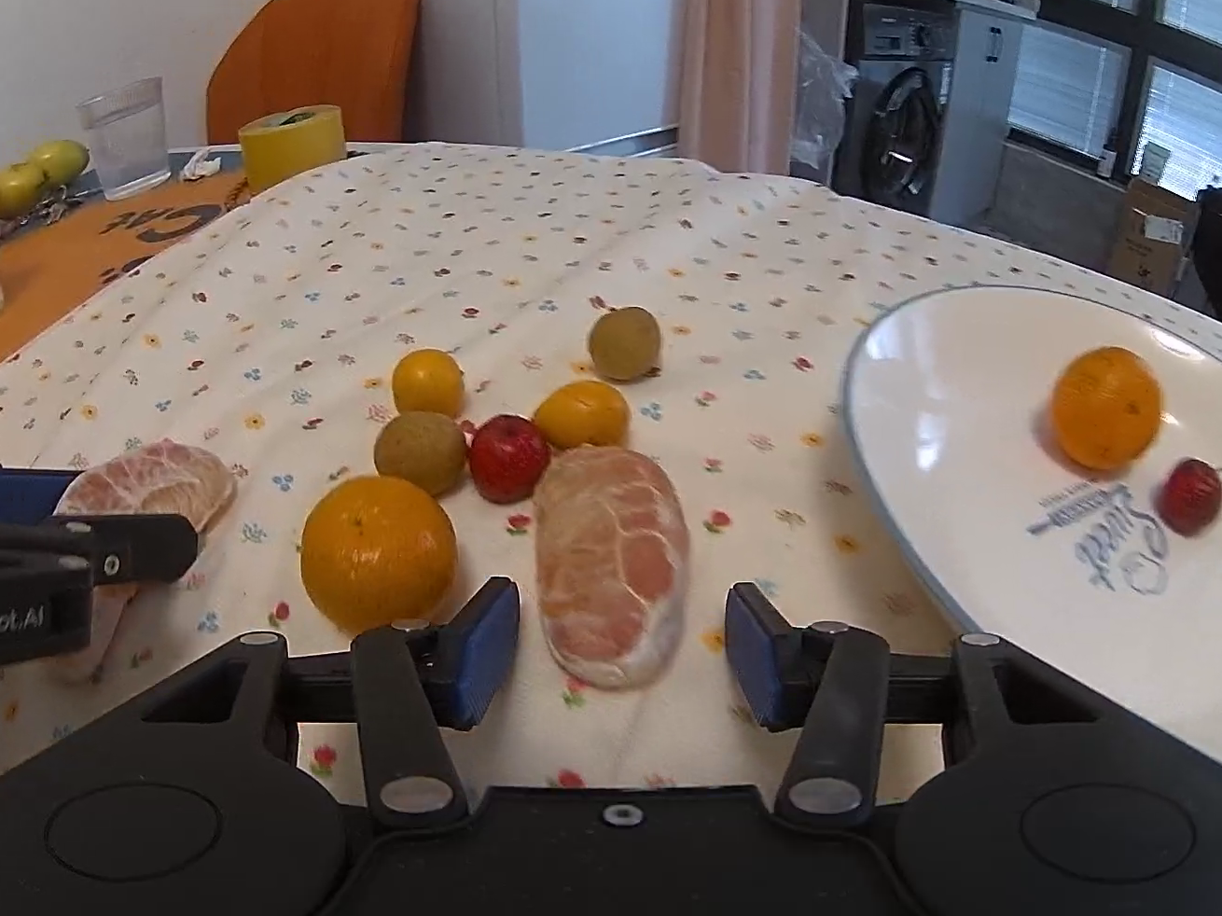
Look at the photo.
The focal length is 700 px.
<question>I'm about to grab the peeled citrus segment at [610, 526]. How wide is it, in cm? Return JSON.</question>
<answer>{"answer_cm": 3.3}</answer>
<question>At what distance from the camera does the small red fruit at [506, 454] appear, in cm? Return JSON.</question>
<answer>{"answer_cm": 19.2}</answer>
<question>Give me the direct distance from the white plate at [926, 382] to the big orange at [377, 538]. I need it in cm. Return JSON.</question>
<answer>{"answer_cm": 17.2}</answer>
